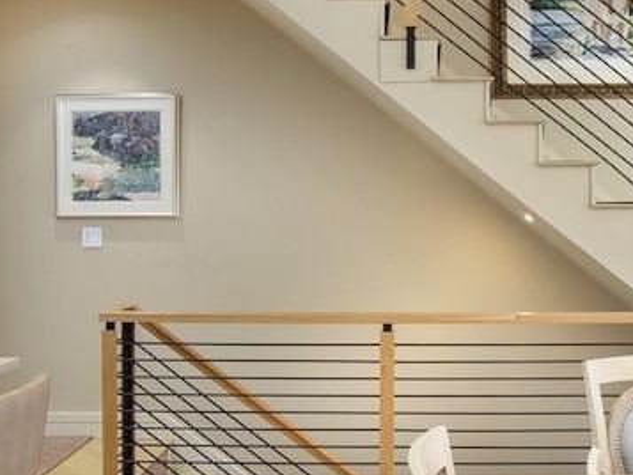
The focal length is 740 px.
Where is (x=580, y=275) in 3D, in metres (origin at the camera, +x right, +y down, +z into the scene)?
(1.66, 0.24, 4.54)

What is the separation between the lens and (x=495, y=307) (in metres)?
4.56

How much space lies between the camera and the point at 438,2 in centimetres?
464

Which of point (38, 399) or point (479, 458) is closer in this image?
point (38, 399)

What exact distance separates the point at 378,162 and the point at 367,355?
48.0 inches

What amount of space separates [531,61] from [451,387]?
6.90 feet

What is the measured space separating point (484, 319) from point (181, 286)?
2307mm

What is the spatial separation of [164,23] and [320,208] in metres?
1.48

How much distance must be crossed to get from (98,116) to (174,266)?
104 cm

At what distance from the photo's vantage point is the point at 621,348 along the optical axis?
4.43 meters

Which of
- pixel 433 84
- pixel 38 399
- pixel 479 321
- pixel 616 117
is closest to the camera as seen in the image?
pixel 38 399

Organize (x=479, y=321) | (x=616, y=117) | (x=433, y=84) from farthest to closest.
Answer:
(x=616, y=117), (x=433, y=84), (x=479, y=321)

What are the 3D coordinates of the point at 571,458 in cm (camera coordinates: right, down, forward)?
(162, 140, 456)

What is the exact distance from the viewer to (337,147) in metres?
4.65

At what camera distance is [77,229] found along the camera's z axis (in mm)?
4778

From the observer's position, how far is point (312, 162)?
15.3 ft

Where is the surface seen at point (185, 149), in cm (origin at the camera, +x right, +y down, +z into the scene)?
(-80, -54, 471)

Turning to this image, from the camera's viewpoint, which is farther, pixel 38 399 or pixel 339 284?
pixel 339 284

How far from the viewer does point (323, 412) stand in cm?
430

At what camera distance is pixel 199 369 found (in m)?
4.35

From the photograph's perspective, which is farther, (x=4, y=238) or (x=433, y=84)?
(x=4, y=238)

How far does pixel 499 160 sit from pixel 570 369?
176cm

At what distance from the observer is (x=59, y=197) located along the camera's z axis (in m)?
4.77
